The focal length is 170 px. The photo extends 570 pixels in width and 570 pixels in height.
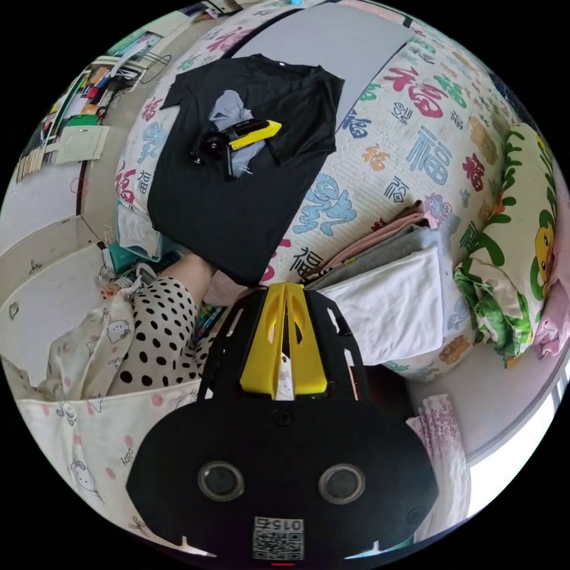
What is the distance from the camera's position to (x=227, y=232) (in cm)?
52.0

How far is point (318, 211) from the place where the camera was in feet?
1.52

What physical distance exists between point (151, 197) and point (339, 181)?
719 mm

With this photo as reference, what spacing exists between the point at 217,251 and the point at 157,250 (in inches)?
27.79

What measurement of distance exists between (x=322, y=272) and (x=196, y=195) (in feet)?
1.64

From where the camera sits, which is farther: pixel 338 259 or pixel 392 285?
pixel 338 259

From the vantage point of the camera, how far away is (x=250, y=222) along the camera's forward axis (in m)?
0.50

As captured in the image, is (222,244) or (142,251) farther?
(142,251)

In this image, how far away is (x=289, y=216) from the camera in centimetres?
47.6

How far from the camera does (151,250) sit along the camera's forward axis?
2.931 ft

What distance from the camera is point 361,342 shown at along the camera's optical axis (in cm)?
46.3

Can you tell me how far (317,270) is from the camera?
0.56 m

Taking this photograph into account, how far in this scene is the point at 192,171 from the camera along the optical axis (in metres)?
0.43

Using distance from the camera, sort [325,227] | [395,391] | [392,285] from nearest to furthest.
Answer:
[392,285] → [325,227] → [395,391]

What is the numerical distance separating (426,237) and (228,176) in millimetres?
522

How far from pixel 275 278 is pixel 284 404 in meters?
0.55

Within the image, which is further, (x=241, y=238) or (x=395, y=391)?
(x=395, y=391)

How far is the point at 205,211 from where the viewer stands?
1.616 ft

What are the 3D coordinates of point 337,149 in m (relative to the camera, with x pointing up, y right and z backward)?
(0.406, 0.147, -0.366)

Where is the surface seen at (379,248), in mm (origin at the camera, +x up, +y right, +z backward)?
(117, 252, -405)

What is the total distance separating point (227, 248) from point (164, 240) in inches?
28.03

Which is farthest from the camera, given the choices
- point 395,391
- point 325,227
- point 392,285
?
point 395,391

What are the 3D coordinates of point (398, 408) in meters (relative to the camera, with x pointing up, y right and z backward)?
(-0.728, 0.700, -0.752)
